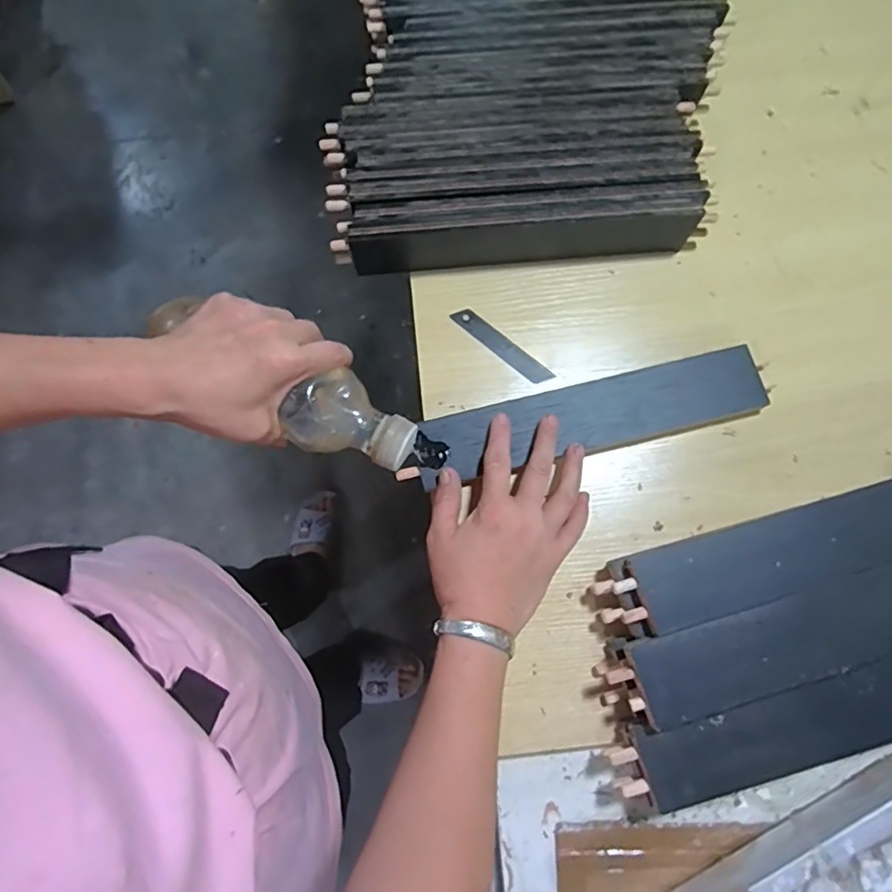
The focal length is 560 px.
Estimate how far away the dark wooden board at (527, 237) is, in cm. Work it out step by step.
Endpoints: (347, 242), (704, 214)
Real size ≈ 30.2 cm
Size in the image = sqrt((704 - 347)^2 + (242 - 214)^2) = 358 px
Depth = focal length * real size / size in the image = 560 * 30.2 / 358 = 47.2 cm
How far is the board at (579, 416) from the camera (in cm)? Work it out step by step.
Endpoints: (448, 452), (761, 376)
Real size ≈ 26.2 cm
Size in the image = sqrt((761 - 448)^2 + (452 - 376)^2) = 322 px
Depth = focal length * real size / size in the image = 560 * 26.2 / 322 = 45.6 cm
